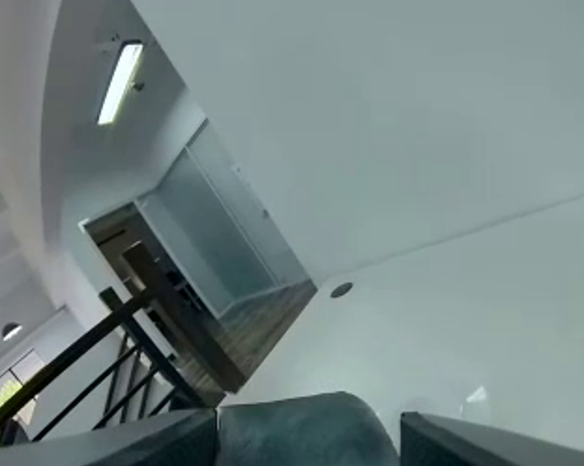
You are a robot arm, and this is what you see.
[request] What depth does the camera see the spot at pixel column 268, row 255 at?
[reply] Approximately 4.10 m.
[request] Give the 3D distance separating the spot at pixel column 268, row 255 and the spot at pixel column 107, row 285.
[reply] Approximately 2.38 m.
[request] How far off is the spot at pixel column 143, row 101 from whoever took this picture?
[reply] Approximately 3.46 m.
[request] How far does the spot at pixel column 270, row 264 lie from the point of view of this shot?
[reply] Approximately 4.16 m.
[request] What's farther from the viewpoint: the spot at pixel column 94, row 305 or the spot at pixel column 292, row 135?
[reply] The spot at pixel column 94, row 305.
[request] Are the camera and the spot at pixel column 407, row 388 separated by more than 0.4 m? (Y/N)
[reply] N.
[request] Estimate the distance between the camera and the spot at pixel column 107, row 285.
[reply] Approximately 3.65 m.
